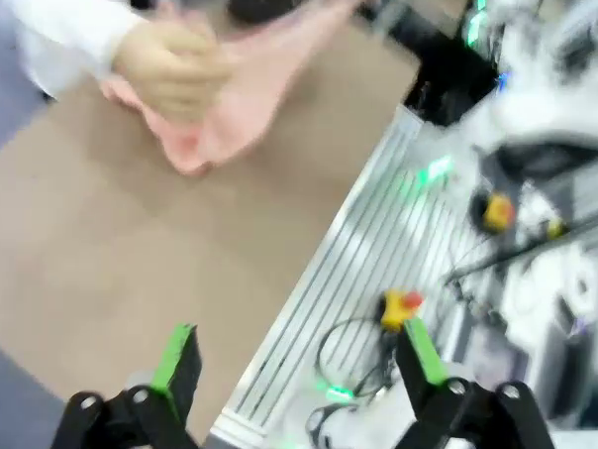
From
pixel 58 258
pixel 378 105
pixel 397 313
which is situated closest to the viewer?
pixel 58 258

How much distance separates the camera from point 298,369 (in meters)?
0.698

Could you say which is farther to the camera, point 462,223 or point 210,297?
point 462,223

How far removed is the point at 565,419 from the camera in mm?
794

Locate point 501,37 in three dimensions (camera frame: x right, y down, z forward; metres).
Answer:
(1.193, -1.111, 1.682)

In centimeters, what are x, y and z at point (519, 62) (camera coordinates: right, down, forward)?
(124.7, -92.1, 162.4)

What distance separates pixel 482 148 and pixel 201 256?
2.452 feet

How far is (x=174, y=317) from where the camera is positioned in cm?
52.3

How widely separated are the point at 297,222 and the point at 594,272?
4.433ft

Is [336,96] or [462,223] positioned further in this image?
[462,223]

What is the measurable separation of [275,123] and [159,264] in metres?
0.364

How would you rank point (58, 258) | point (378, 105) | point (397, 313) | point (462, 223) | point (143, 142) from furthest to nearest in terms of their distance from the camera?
point (462, 223) > point (378, 105) > point (397, 313) > point (143, 142) > point (58, 258)

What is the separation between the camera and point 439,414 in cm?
8.6

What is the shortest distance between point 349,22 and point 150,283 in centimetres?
90.7

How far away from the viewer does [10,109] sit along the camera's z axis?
4.225ft

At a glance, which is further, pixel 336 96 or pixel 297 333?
pixel 336 96

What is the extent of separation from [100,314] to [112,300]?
0.097 ft

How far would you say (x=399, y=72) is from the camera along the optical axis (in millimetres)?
943

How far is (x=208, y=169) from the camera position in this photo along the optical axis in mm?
626

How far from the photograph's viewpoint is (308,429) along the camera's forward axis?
1.828ft

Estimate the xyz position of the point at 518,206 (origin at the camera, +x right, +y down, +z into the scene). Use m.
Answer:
(0.756, -0.064, 1.080)

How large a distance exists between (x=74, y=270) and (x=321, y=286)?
50.1cm

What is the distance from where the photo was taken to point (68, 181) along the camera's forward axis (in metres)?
0.522
